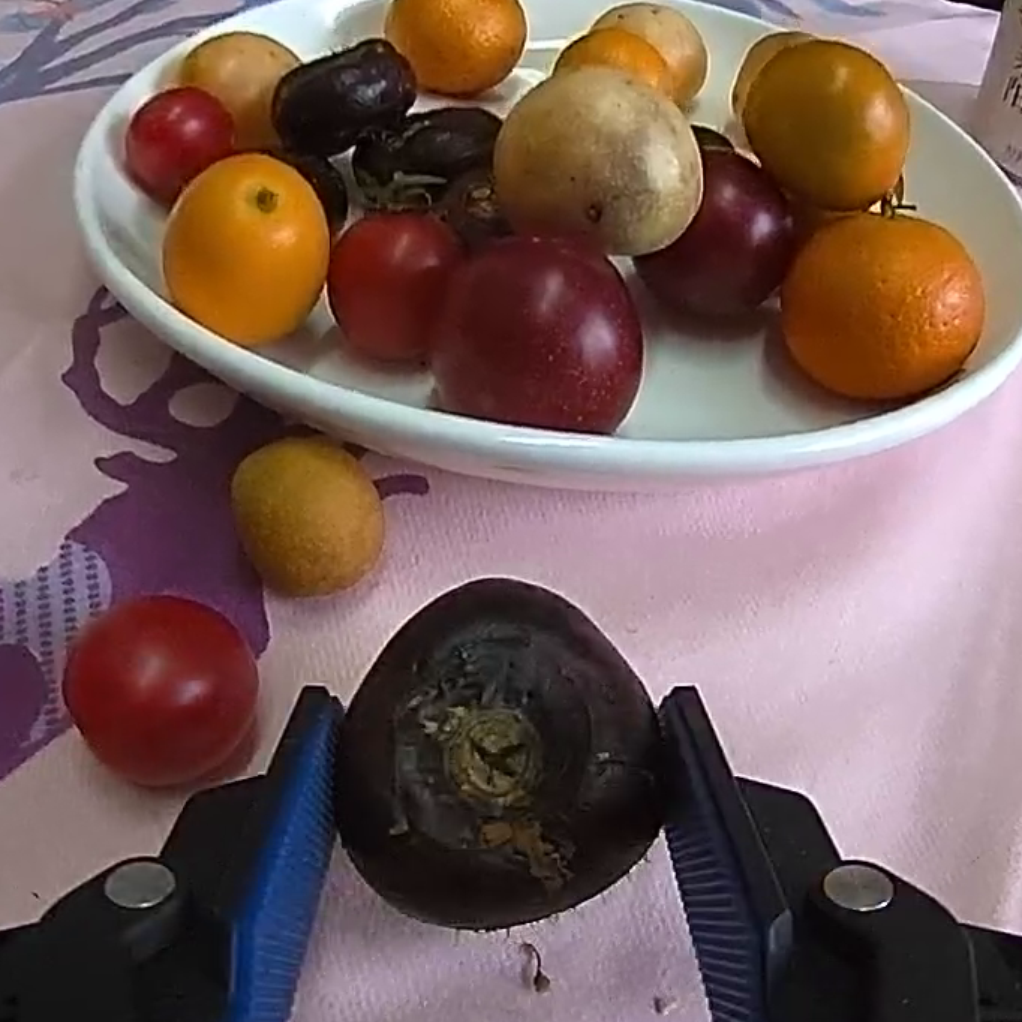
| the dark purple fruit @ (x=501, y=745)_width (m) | 0.04 |
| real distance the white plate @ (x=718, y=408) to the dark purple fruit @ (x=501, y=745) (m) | 0.11 |
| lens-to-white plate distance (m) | 0.20 |
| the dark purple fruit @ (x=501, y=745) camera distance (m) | 0.11 |
